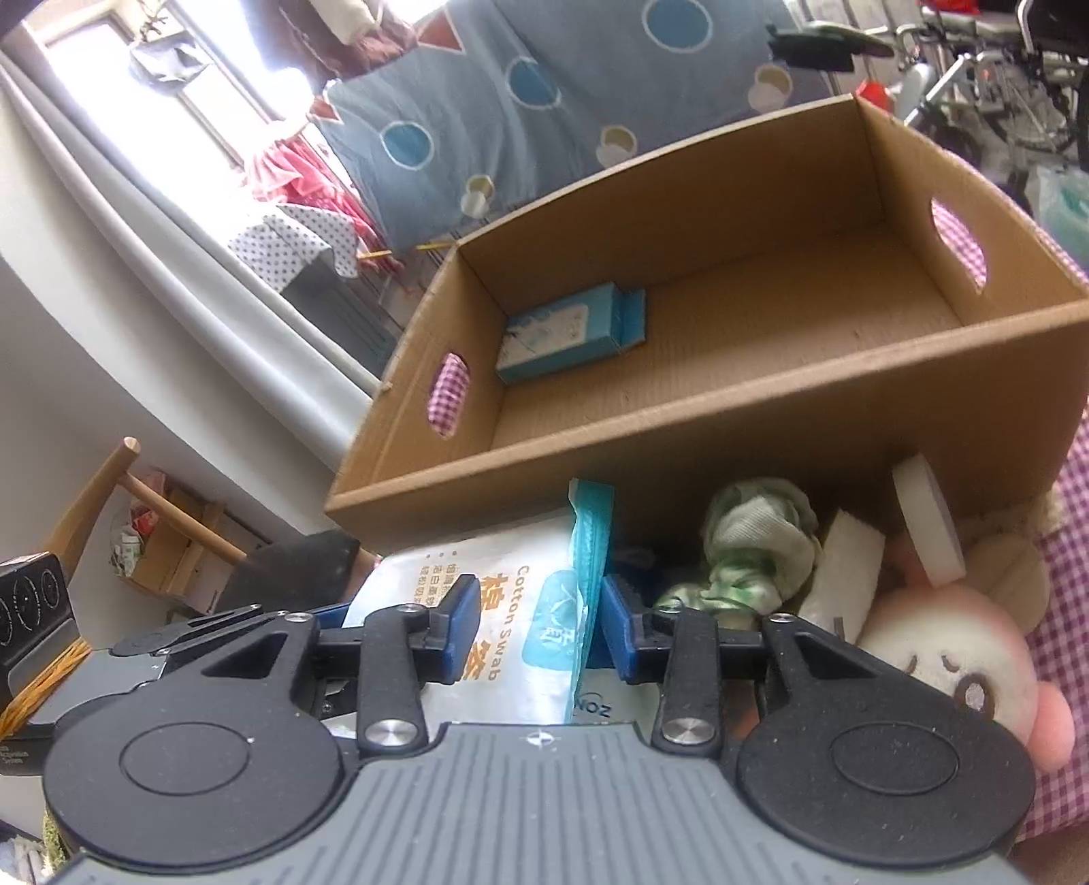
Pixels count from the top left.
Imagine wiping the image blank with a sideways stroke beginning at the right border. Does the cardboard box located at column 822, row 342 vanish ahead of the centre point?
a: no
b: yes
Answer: b
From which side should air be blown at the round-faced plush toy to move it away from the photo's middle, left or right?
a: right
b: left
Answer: b
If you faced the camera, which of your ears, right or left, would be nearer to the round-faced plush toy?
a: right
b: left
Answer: b
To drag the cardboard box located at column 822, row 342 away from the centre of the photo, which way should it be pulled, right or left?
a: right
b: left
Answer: a
